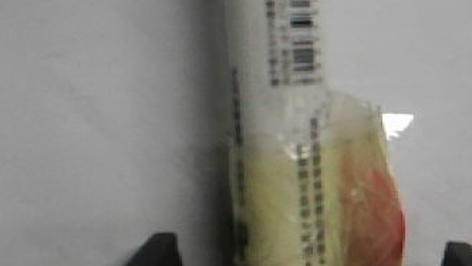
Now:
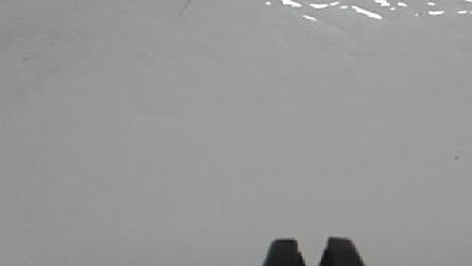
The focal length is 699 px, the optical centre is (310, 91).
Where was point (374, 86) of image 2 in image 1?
out of view
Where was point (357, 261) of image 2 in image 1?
on the gripper
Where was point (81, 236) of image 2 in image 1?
out of view
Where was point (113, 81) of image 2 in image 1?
out of view
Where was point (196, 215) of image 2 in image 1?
out of view
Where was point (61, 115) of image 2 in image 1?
out of view
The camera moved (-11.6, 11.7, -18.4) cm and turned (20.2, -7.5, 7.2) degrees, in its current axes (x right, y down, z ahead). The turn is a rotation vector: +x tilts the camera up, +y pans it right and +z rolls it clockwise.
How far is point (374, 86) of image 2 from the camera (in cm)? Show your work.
In image 1: out of view, so can't triangulate
Depth ≈ 28.9 cm
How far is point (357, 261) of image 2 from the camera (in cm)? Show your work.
In image 1: it moves with the camera, so can't triangulate
Depth ≈ 10.4 cm
